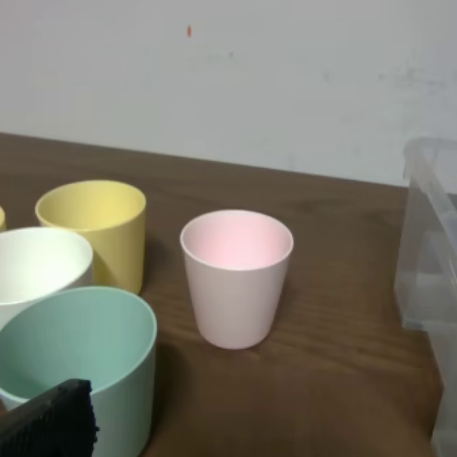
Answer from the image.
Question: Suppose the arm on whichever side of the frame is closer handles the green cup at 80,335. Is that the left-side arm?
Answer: yes

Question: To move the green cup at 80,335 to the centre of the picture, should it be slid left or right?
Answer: right

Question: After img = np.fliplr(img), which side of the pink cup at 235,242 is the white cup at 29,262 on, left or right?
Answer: right

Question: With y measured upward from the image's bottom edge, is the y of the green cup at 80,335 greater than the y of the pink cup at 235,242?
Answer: no

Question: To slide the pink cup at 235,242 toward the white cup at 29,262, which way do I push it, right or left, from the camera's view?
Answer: left

